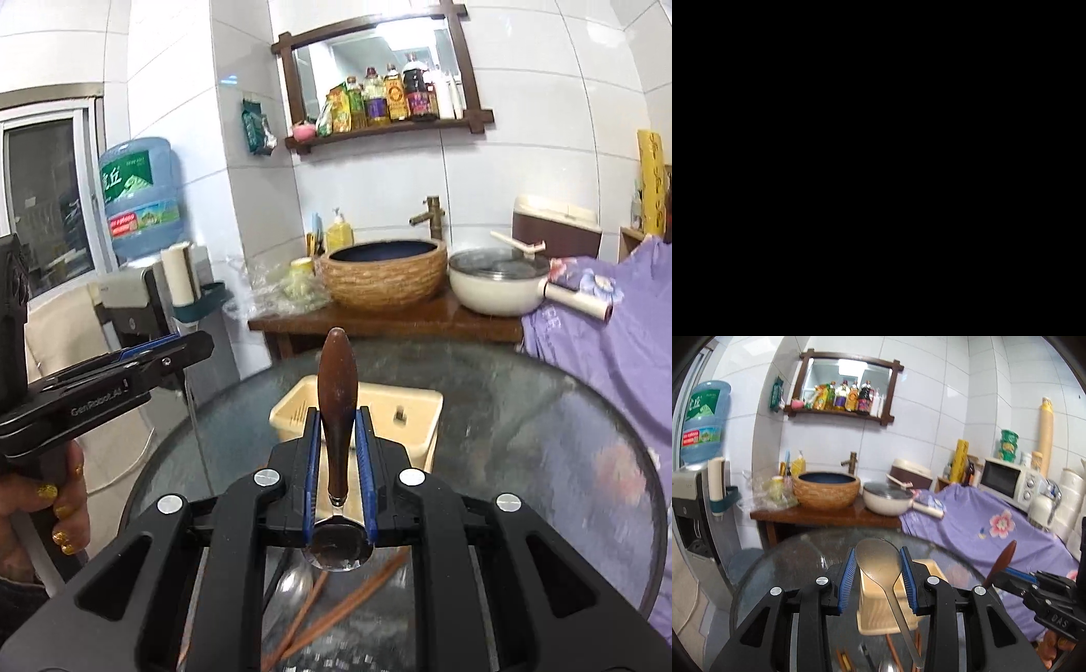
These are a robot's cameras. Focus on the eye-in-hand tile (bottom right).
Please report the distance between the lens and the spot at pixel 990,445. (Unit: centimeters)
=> About 91.9cm from the camera.
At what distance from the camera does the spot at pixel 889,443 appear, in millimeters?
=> About 1102mm.
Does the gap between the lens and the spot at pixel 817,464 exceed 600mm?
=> yes
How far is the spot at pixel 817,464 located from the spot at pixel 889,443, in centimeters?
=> ~54.0cm
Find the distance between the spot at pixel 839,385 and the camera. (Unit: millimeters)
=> Its depth is about 825mm.
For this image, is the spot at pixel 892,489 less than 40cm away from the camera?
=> no
